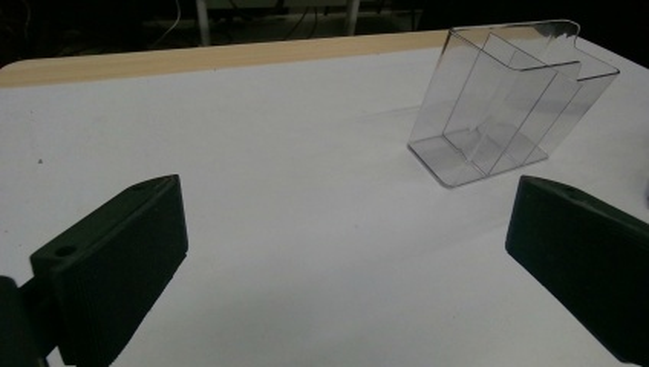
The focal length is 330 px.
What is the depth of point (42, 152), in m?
0.24
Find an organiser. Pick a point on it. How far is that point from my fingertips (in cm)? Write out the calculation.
Where the fingertips would meet: pixel (354, 189), depth ≈ 11.2 cm
Organiser: pixel (505, 98), depth ≈ 20.5 cm
Ahead = object depth - fingertip depth = 20.5 - 11.2 = 9.3 cm
Right of the fingertips ≈ 10.2 cm
Down from the fingertips ≈ -5.5 cm
Distance = √(ahead² + right² + down²) = √(9.3² + 10.2² + (-5.5)²) = 14.9 cm
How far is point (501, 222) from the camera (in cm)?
24.6
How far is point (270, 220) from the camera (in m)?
0.23
